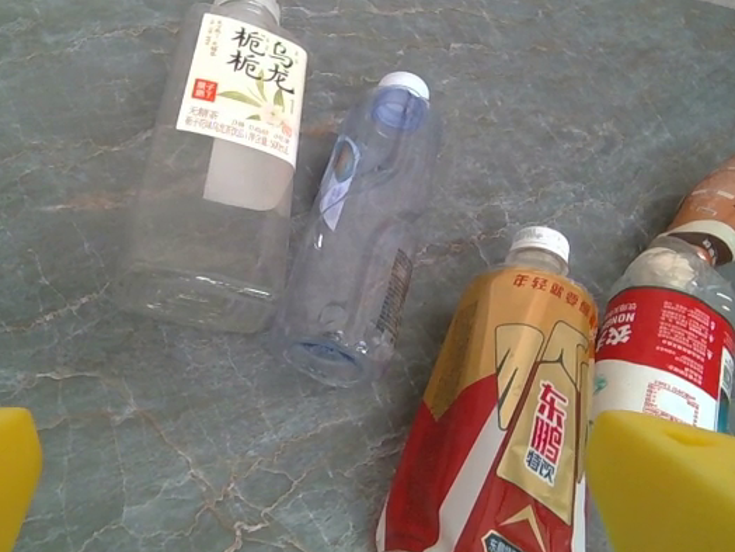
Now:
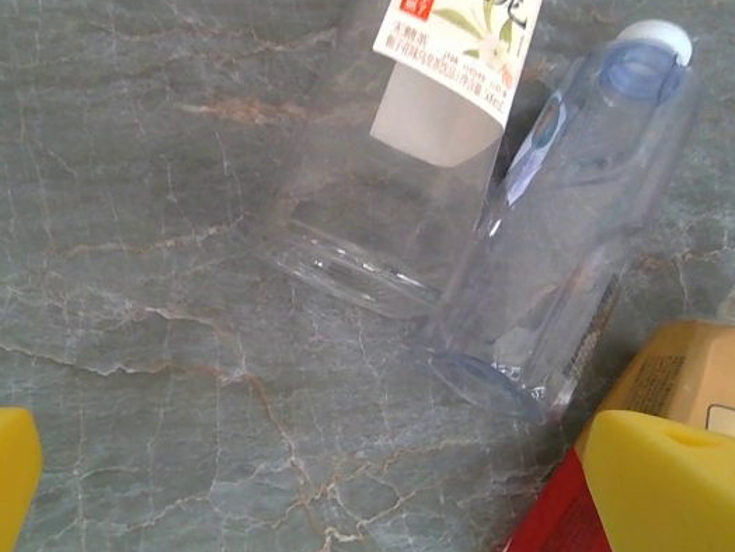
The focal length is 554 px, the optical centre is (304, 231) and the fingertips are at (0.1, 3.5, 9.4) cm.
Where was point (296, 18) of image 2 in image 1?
[125, 124]
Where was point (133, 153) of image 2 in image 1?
[4, 253]
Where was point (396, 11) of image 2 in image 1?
[189, 100]
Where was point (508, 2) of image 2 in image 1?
[276, 78]
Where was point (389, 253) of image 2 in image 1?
[234, 274]
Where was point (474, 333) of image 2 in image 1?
[307, 316]
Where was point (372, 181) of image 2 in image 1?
[203, 223]
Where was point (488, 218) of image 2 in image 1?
[312, 232]
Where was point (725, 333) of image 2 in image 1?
[499, 274]
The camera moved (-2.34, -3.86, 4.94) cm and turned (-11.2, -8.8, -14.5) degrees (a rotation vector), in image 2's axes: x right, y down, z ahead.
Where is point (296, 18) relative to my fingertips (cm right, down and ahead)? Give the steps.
Same point in image 1: (125, 124)
Lens distortion: small
Without the rotation = (125, 124) rotated by (11.2, 8.8, 14.5) degrees = (253, -21)
Parallax in x = 253 − 296 = -43 px
Pixels from centre = 253 − 304 = -51 px
Depth = (focal length × move right − pixels from centre × move ahead) / parallax = (554 × (-2.34) − (-51) × 4.94) / (-43) = (-1296.36 − (-251.94)) / (-43) = -1044.42 / (-43) = 24.3 cm
Right of the camera = (x − centre x) × depth / focal length = (296 − 304) × 24.3 / 554 = -0.4 cm
Down from the camera = (y − centre y) × depth / focal length = (18 − 231) × 24.3 / 554 = -9.3 cm
Offset = (right, down, depth) − fingertips = (-0.4, -9.3, 24.3) − (0.1, 3.5, 9.4) = (-0.5, -12.8, 14.9) cm
Would the fingertips close on that exact spot? no
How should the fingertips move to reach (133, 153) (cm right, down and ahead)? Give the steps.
Same point in image 1: (4, 253)
Lens distortion: small
Without the rotation = (4, 253) rotated by (11.2, 8.8, 14.5) degrees = (117, 84)
Parallax in y = 84 − 153 = -69 px
Pixels from centre = 84 − 231 = -147 px
Depth = (focal length × move down − pixels from centre × move ahead) / parallax = (554 × (-3.86) − (-147) × 4.94) / (-69) = (-2138.44 − (-726.18)) / (-69) = -1412.26 / (-69) = 20.5 cm
Right of the camera = (x − centre x) × depth / focal length = (133 − 304) × 20.5 / 554 = -6.3 cm
Down from the camera = (y − centre y) × depth / focal length = (153 − 231) × 20.5 / 554 = -2.9 cm
Offset = (right, down, depth) − fingertips = (-6.3, -2.9, 20.5) − (0.1, 3.5, 9.4) = (-6.4, -6.4, 11.1) cm
Would the fingertips close on that exact spot? no
